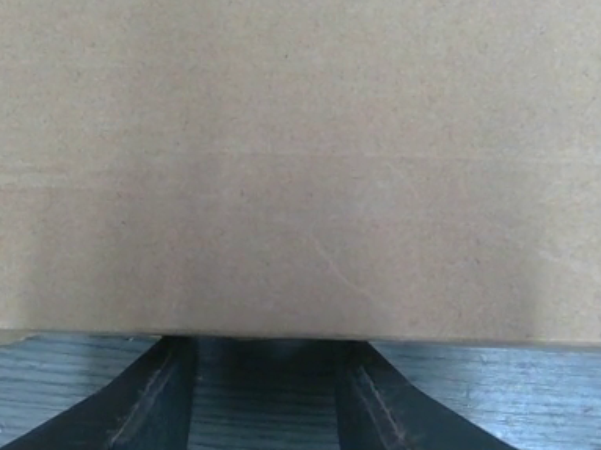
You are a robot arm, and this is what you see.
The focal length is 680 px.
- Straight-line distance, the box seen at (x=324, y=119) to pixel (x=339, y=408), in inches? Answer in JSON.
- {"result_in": 2.3}
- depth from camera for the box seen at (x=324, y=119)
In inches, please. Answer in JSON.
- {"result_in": 4.8}
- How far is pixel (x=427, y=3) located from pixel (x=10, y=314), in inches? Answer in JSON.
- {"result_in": 3.7}
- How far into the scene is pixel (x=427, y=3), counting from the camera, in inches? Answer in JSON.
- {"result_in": 5.0}
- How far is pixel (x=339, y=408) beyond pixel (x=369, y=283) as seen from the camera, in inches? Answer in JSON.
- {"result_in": 0.9}
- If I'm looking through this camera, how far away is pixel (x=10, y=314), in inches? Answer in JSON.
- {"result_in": 4.5}
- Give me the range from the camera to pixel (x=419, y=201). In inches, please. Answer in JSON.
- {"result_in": 4.7}
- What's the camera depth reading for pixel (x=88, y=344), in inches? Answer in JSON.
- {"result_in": 5.9}
